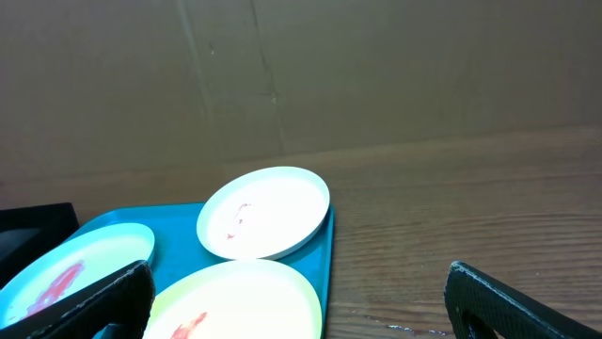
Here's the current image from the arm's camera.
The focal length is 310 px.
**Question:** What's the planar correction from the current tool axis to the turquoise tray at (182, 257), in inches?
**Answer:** left 6.1, down 8.0

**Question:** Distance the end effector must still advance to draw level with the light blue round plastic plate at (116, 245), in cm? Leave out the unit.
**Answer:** 28.4

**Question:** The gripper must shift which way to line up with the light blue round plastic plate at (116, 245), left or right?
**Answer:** left

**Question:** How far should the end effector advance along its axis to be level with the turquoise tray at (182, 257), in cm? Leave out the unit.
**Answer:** 24.3

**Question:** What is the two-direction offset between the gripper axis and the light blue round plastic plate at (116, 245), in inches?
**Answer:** left 10.6, down 8.5

